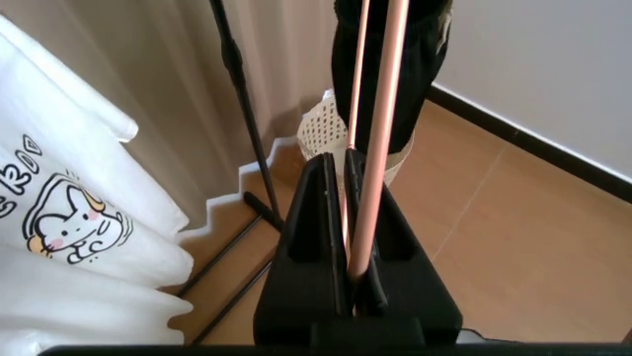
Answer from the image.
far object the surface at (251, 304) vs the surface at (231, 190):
surface at (231, 190)
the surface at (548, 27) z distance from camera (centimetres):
103
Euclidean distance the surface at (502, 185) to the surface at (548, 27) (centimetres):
60
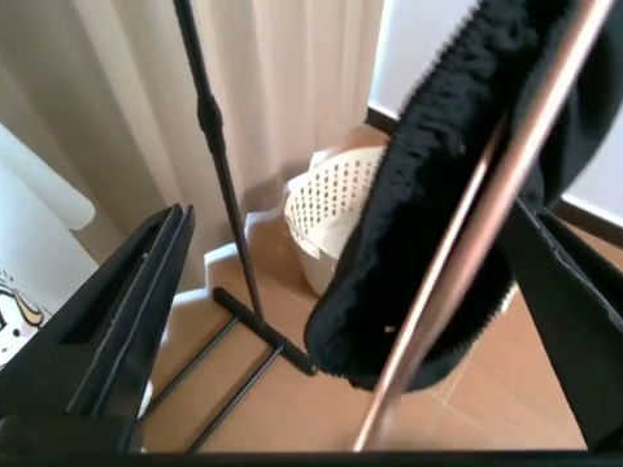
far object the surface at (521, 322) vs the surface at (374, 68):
surface at (374, 68)
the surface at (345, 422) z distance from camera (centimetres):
110
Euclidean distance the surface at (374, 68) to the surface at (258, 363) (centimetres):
104
